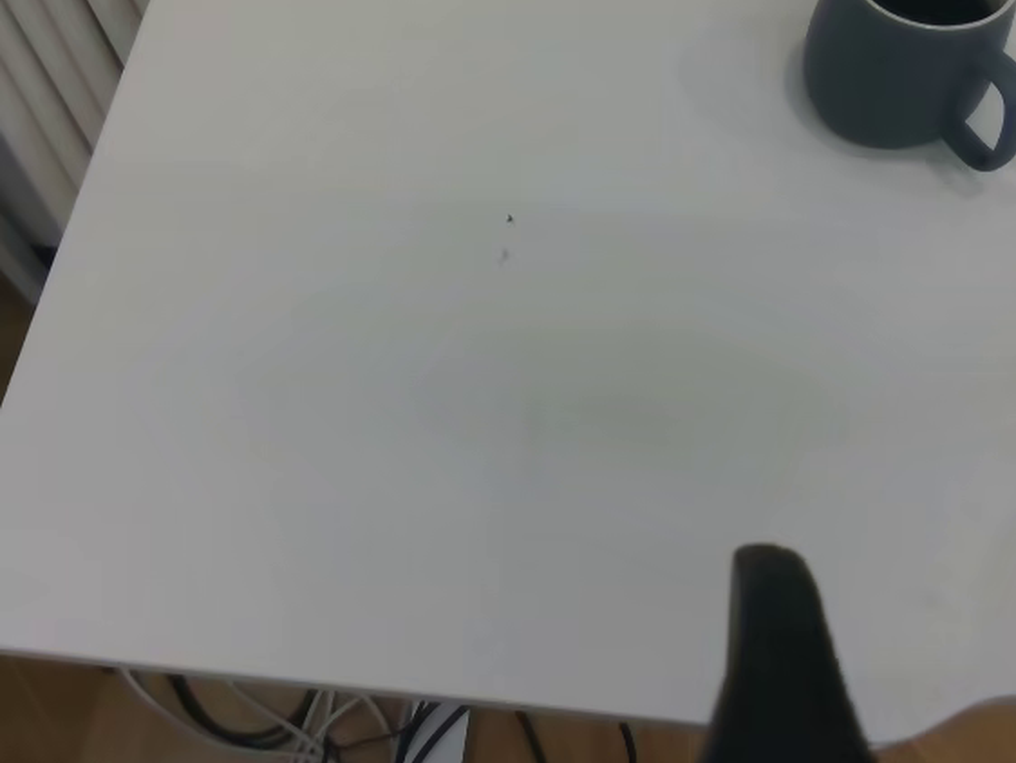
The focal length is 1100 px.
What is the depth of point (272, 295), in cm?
53.1
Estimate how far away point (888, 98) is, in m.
0.543
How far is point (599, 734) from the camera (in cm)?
133.5
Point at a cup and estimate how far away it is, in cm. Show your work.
Position in the image: (910, 28)
Endpoints: (805, 47), (1002, 47)
Apparent size = 1002 − 805 = 197 px
True size ≈ 9.8 cm
Depth = focal length × true size / apparent size = 1100 × 9.8 / 197 = 54.7 cm
